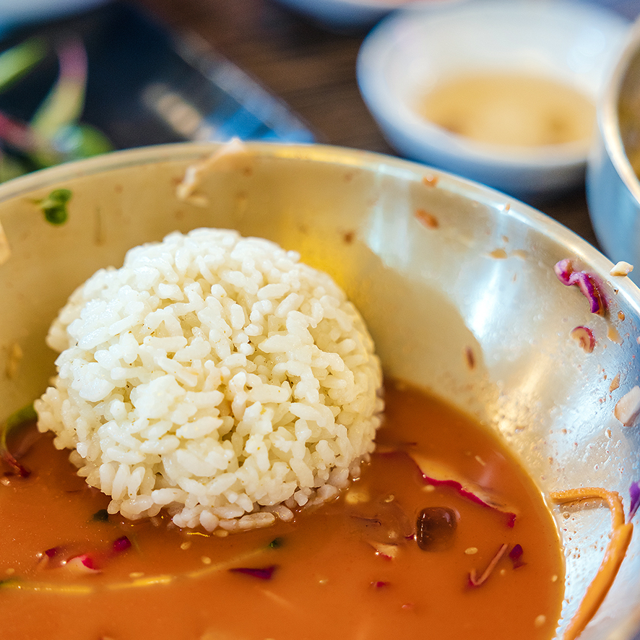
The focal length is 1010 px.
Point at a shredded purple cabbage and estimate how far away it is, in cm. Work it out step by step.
Location: (581, 283)
Edges: (558, 261), (604, 310)
Size in pixels = √((604 - 558)² + (310 - 261)²) = 67 px
True size ≈ 1.6 cm
Depth = focal length · true size / size in pixels = 1010 · 1.6 / 67 = 24.1 cm
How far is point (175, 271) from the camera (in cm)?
24.7
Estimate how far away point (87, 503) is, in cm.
23.9
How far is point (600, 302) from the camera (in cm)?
24.1
